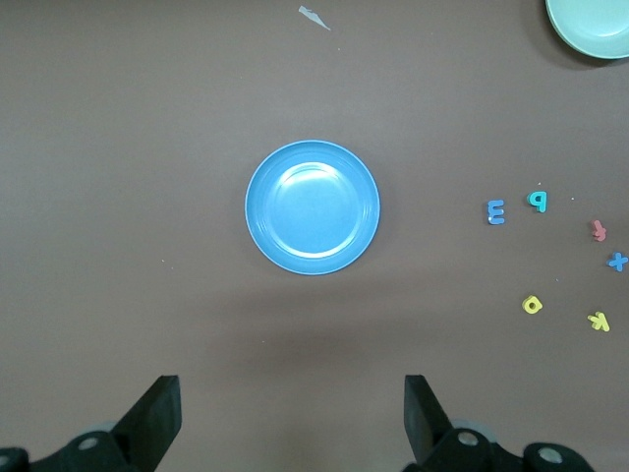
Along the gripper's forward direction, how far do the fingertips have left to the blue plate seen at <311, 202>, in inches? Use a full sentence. To be level with the blue plate seen at <311, 202>, the gripper must still advance 16.5in.
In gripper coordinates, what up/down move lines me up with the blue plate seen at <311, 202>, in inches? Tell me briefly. Go 3.3in up.
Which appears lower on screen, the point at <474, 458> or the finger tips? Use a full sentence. The point at <474, 458> is lower in the photo.
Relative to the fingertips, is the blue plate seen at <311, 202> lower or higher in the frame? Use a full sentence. In the frame, the blue plate seen at <311, 202> appears higher than the fingertips.
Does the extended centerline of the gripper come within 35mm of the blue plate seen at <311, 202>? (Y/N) N
